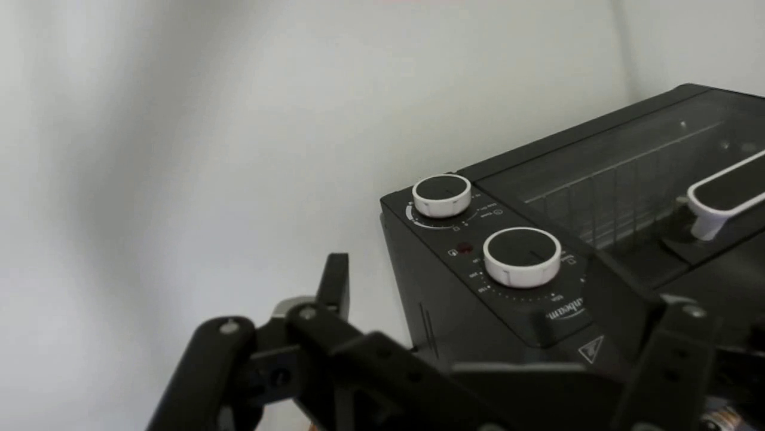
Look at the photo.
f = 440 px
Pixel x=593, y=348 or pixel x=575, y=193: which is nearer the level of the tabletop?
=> pixel x=575, y=193
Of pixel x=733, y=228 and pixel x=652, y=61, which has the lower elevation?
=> pixel x=652, y=61
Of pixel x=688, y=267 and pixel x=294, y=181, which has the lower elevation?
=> pixel x=294, y=181
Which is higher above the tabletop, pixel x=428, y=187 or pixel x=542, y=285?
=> pixel x=542, y=285
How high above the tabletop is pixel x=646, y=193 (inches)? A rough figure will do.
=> 3
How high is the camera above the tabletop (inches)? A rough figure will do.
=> 13
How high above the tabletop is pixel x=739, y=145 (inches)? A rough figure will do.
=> 4
